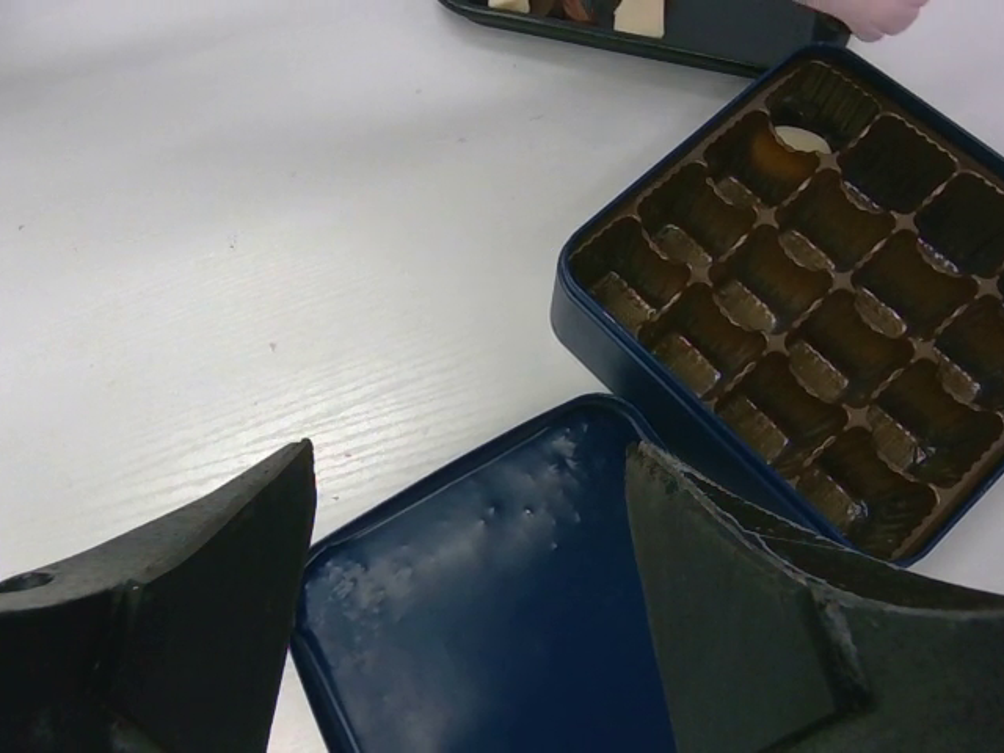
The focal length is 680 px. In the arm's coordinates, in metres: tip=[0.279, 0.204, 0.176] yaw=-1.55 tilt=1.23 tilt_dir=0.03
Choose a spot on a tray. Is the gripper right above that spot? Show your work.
Tray: at (851, 309)
Spot straight below the gripper: (480, 538)
Offset right in the picture ~ 0.159 m
Offset up in the picture ~ 0.091 m
Picture right, in the arm's axes = (cos(yaw), sin(yaw)) = (cos(-1.55), sin(-1.55)) = (0.021, -1.000)
Picture up, in the arm's axes = (-sin(yaw), cos(yaw)) = (1.000, 0.021)
Move = offset right * picture right + offset up * picture up = 0.159 * (0.021, -1.000) + 0.091 * (1.000, 0.021) = (0.094, -0.157) m
Goal = tip + move = (0.279, 0.204) + (0.094, -0.157) = (0.373, 0.047) m
Distance to move = sqrt(0.094**2 + (-0.157)**2) = 0.183 m
Lined up (within 0.02 m)? 0.183 >= 0.02, so no
